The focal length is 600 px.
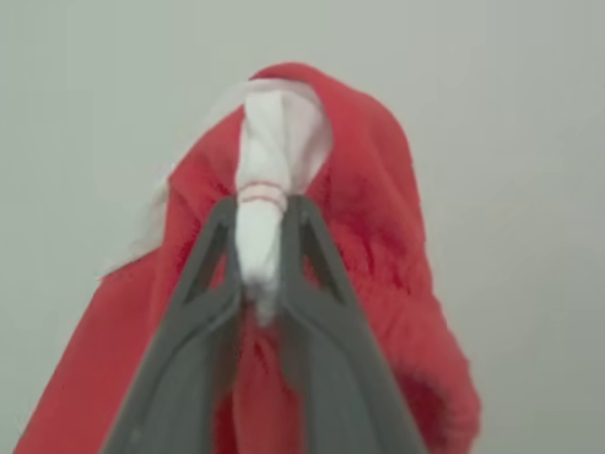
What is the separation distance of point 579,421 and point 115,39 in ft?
1.486

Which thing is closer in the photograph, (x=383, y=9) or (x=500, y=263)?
(x=383, y=9)

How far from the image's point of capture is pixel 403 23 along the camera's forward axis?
0.396 m

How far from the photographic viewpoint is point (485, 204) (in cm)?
43.2

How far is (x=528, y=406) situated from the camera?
47.8cm

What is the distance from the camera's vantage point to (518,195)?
0.428m

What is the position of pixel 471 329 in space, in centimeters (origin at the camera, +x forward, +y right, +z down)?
(46.3, 12.7, 7.7)

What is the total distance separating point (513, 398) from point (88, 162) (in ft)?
1.232

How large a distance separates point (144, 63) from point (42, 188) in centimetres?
13.3

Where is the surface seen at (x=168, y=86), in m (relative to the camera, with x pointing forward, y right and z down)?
(0.421, -0.097, -0.102)

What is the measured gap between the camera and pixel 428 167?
1.405 ft

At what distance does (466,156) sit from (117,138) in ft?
0.836

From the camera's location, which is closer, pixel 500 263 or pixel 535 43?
pixel 535 43

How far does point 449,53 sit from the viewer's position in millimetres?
400

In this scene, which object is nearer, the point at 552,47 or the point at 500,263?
the point at 552,47

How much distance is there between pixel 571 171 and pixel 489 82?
84 mm

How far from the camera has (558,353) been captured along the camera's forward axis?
0.463 metres

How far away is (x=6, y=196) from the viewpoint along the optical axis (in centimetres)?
45.9

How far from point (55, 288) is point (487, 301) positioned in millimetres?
343

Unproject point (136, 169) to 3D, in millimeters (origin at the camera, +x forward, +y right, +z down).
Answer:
(444, -127, -43)

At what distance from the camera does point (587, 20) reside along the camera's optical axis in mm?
386
